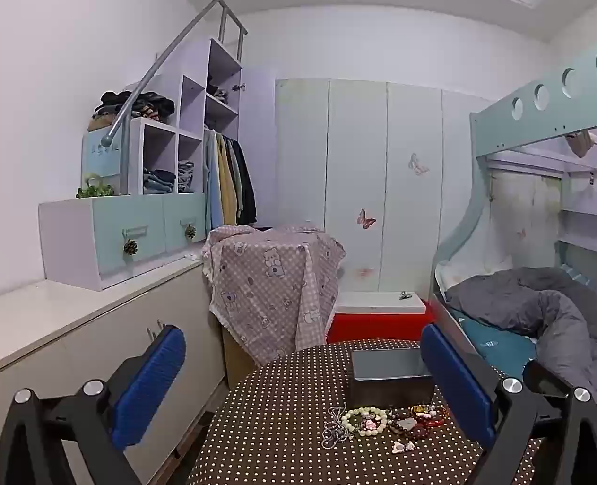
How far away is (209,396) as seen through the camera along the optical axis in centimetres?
123.5

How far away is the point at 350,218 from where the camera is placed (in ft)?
6.159

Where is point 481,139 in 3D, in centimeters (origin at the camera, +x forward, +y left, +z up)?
(151.9, -116.6, 66.0)

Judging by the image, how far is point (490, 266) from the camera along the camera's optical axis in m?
1.735

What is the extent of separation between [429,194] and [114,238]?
69.50 inches

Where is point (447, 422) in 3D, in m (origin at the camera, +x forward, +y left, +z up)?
(0.347, -0.232, -0.281)

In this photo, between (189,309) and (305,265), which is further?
(305,265)

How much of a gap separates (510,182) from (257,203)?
1779mm

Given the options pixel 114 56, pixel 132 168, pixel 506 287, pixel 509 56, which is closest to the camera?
pixel 132 168

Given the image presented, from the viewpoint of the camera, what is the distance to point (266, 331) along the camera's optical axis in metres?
1.269

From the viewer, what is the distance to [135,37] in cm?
109.3

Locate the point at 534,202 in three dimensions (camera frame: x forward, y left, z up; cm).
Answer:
(160.9, -172.4, 29.6)

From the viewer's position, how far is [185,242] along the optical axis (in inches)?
48.71

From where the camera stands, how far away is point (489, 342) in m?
1.041

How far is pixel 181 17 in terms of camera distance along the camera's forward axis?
56.35 inches

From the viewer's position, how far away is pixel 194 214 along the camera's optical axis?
130.2 cm

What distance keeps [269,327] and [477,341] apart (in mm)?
950

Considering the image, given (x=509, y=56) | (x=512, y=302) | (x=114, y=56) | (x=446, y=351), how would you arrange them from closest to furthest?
1. (x=446, y=351)
2. (x=114, y=56)
3. (x=512, y=302)
4. (x=509, y=56)

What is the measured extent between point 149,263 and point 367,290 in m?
1.408

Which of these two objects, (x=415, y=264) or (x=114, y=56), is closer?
(x=114, y=56)

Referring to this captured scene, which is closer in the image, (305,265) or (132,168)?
(132,168)

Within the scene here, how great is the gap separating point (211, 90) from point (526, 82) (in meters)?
2.311

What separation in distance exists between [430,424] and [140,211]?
1031 millimetres
